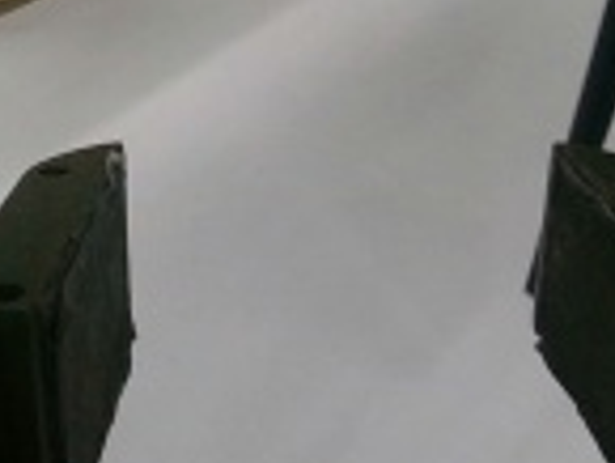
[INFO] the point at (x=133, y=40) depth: 270 mm
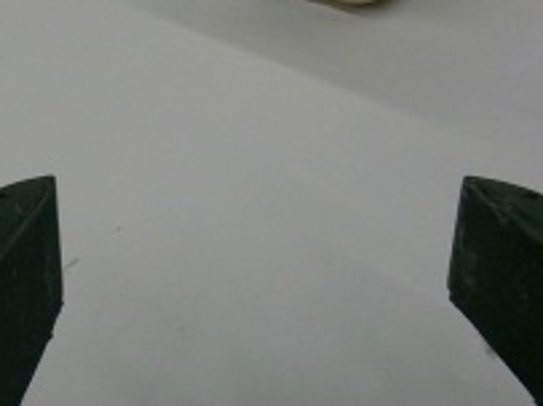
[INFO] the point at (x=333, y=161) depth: 211 mm
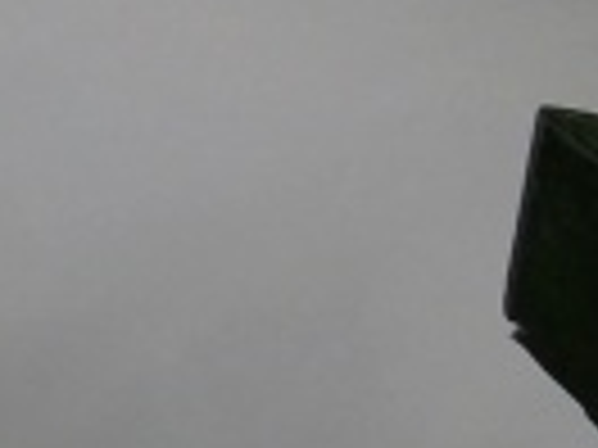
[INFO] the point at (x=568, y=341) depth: 102 mm
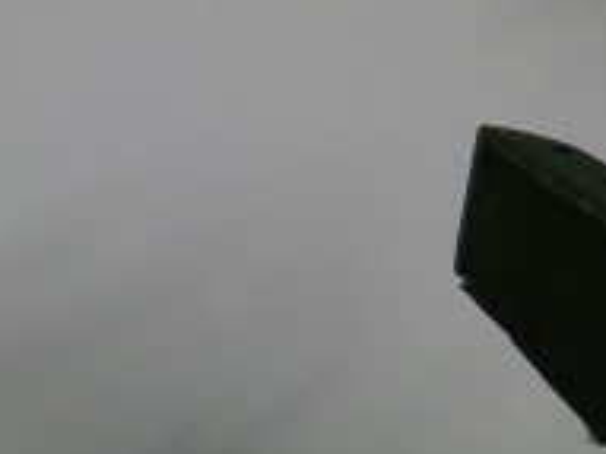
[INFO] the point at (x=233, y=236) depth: 181 mm
